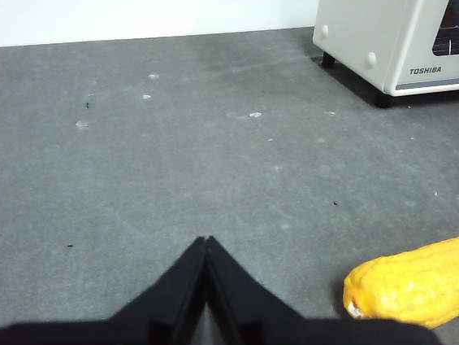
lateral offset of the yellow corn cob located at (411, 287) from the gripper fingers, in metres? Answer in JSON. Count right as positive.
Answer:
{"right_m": 0.110}
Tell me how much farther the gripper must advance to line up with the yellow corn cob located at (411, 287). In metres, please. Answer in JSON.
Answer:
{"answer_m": 0.060}
